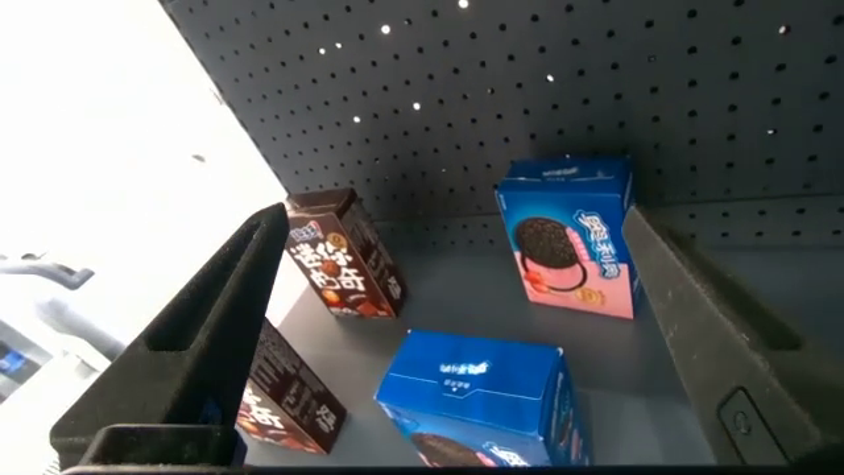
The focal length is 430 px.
**Question:** Picture-wise, is the blue box @ <476, 395> up or down from the brown chocolate-snack box @ <335, 248>?
(A) up (B) down
**Answer:** (B) down

**Question:** Seen from the wrist camera, is moving the blue box @ <476, 395> toward the brown chocolate-snack box @ <335, 248> a move to the right or to the left?
(A) left (B) right
**Answer:** (A) left

**Question:** With the camera as the reference point, is the brown chocolate-snack box @ <335, 248> closer or farther than the blue box @ <476, 395>?
(A) farther (B) closer
**Answer:** (A) farther

